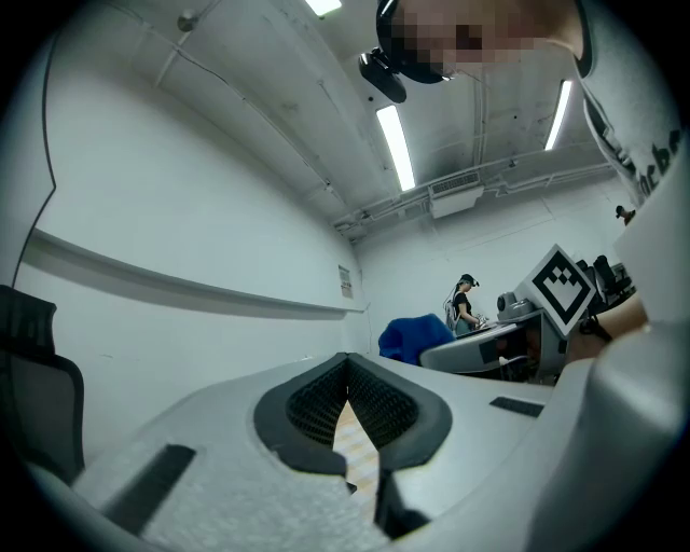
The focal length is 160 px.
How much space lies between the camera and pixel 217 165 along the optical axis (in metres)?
1.069

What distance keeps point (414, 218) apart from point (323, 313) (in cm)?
257.7

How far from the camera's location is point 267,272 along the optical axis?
1373mm

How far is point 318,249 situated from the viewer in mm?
2265

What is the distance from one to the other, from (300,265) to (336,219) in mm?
1395

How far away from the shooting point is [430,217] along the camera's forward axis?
9.668 ft

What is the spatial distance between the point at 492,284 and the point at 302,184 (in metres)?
3.456

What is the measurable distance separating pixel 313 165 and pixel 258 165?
0.672 m

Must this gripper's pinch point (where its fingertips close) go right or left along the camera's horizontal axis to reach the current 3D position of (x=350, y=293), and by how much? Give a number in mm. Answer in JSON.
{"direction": "right", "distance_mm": 106}

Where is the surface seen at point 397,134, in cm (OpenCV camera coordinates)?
(53.2, -140.3, 129.0)

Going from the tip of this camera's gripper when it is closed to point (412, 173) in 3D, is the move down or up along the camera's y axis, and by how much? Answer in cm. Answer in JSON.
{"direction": "up", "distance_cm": 132.1}

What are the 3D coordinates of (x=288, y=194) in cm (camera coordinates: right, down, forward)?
(-74.0, -104.8, 196.3)

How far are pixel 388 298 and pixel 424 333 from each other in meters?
2.964

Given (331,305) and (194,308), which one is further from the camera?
(331,305)

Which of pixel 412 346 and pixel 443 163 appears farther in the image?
pixel 443 163

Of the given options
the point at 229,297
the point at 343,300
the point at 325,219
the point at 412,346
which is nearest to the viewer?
the point at 412,346

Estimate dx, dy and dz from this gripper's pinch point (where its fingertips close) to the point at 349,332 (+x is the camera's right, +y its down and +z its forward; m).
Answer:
(0.084, 0.923, 2.470)

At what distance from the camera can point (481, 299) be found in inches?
89.04

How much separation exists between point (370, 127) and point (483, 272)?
2849 millimetres

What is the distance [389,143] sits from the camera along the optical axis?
1.395 metres

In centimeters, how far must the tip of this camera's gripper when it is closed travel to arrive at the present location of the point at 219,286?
119.9

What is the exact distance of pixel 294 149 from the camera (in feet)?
4.844

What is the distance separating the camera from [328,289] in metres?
2.180

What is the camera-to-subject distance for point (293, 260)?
1.728 metres

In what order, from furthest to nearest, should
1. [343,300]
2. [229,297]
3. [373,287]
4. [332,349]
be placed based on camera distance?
[373,287], [343,300], [332,349], [229,297]

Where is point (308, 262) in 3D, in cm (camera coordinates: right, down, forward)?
(-43.6, -13.6, 196.5)
